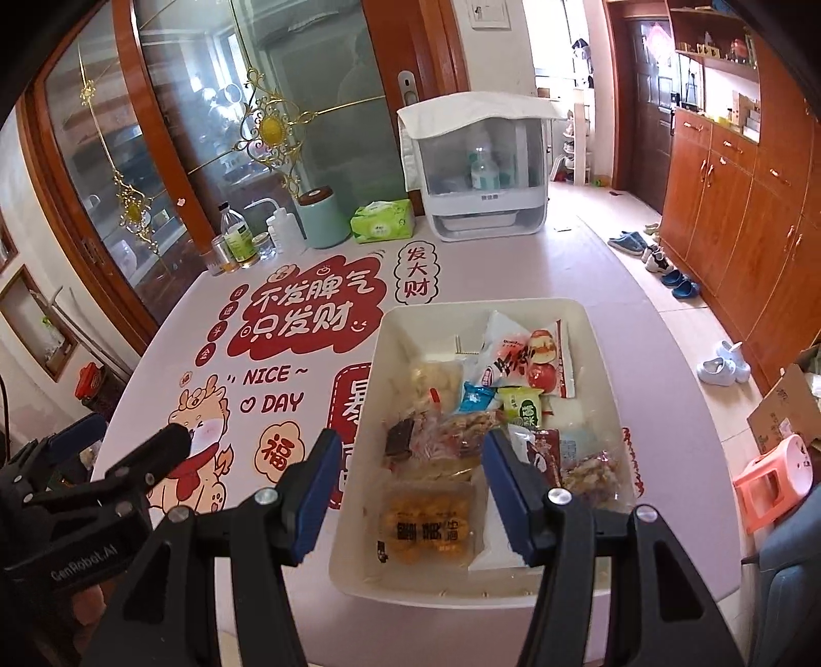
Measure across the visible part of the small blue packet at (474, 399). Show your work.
Physical size ≈ 3.3 cm
Endpoints: (461, 396), (491, 403)
Size in pixels = √((491 - 461)² + (403 - 396)²) = 31 px
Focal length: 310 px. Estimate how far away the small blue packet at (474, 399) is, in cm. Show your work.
Depth = focal length · physical size / size in pixels = 310 · 3.3 / 31 = 33.0 cm
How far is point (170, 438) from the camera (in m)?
0.11
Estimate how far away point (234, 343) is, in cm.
53.8
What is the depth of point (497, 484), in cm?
9.9
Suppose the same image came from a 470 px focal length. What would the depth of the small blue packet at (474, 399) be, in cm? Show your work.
Depth = focal length · physical size / size in pixels = 470 · 3.3 / 31 = 50.0 cm
